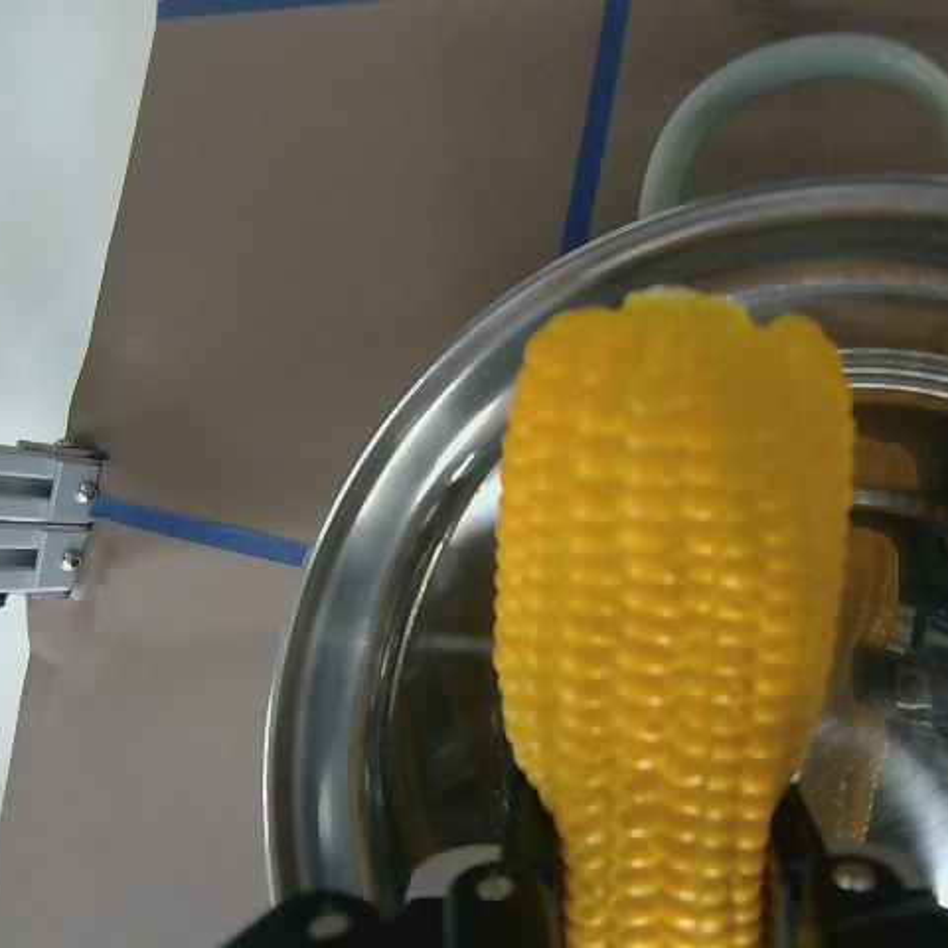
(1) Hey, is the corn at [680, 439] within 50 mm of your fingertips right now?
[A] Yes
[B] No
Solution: [B]
